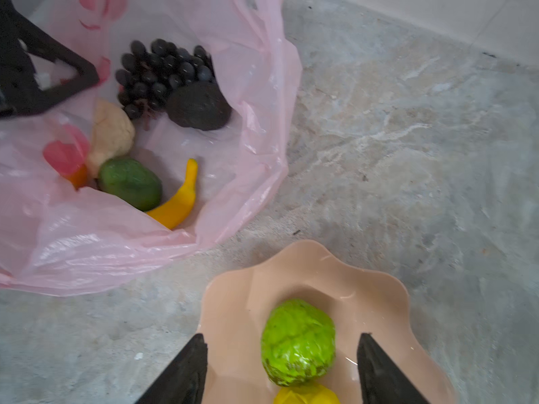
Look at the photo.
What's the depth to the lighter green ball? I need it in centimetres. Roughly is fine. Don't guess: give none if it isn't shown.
20 cm
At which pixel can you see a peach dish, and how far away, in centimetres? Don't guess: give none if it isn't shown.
x=234, y=287, 23 cm
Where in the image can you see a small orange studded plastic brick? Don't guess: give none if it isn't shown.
none
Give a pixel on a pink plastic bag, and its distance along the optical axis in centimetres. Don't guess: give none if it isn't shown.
x=73, y=245, 19 cm
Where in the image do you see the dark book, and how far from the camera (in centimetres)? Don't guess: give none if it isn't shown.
none
